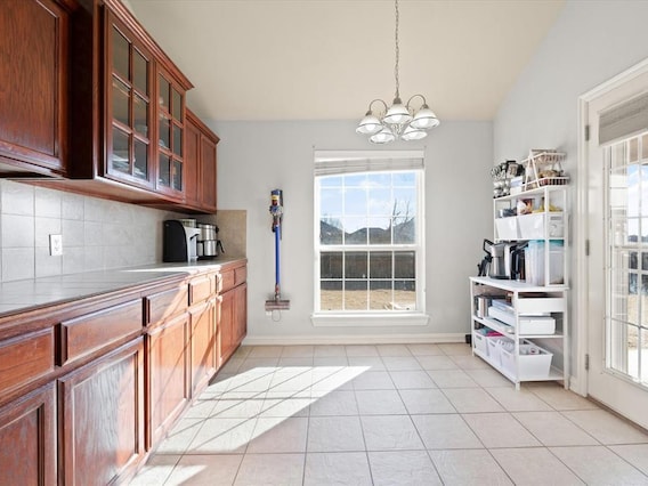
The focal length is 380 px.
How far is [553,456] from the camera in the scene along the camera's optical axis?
1921 mm

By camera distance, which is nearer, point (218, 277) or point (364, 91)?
point (218, 277)

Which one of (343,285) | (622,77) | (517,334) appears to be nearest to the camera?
(622,77)

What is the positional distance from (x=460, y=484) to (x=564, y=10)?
3.29 m

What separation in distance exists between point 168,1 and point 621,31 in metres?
3.01

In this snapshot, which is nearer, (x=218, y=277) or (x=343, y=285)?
(x=218, y=277)

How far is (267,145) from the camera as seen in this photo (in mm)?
3982

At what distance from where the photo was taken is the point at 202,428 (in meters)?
2.25

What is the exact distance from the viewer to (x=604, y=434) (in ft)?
7.02

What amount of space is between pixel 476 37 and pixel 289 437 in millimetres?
3275

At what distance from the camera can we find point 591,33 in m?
2.55

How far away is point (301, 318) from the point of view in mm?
3989

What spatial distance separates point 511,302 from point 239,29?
3115 millimetres

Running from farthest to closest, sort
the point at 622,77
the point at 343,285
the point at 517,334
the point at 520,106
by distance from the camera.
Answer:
1. the point at 343,285
2. the point at 520,106
3. the point at 517,334
4. the point at 622,77

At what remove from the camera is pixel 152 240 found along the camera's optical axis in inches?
127

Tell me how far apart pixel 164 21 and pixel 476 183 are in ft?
10.6

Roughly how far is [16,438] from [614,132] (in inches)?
128

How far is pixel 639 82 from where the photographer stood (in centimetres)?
220

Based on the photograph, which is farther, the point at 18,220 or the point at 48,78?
the point at 18,220

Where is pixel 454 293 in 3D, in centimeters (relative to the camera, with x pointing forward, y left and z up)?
(400, -139, -54)

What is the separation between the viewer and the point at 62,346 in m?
1.21

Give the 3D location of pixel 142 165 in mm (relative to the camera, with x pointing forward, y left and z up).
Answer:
(2151, 1031, 436)

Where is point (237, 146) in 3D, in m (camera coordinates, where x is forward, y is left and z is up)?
(3.98, 0.91, 1.01)
